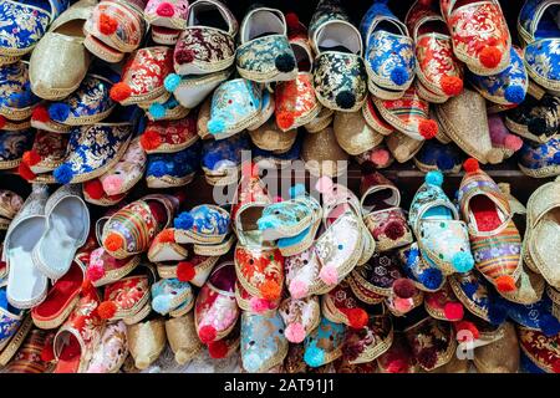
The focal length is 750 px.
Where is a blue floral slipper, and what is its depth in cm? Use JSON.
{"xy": [439, 228], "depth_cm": 129.1}
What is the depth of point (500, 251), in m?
1.277
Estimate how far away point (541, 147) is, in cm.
138.3
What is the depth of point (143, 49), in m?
1.345
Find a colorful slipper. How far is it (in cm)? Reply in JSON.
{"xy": [265, 47], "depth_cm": 131.5}
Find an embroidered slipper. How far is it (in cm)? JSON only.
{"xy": [490, 228], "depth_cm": 133.6}
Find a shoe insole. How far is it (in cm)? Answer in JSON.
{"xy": [24, 261], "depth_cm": 146.7}
